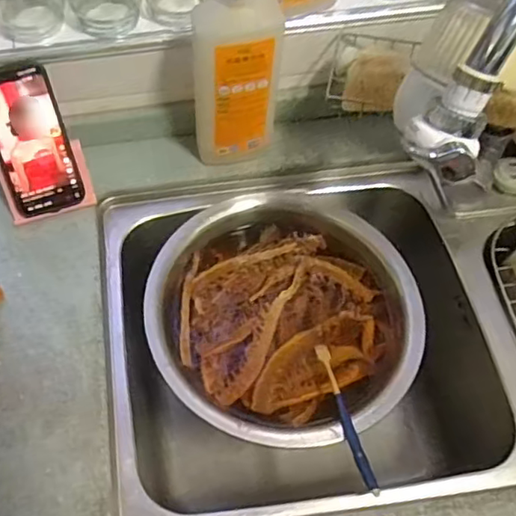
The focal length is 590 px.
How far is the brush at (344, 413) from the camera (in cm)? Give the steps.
Edges: (319, 344), (373, 493)
Actual size parallel to the image plane: about 15.9 cm
Size in the image = sqrt((373 - 319)^2 + (493 - 344)^2) = 158 px
Distance = focal length * actual size / size in the image = 590 * 15.9 / 158 = 59.4 cm
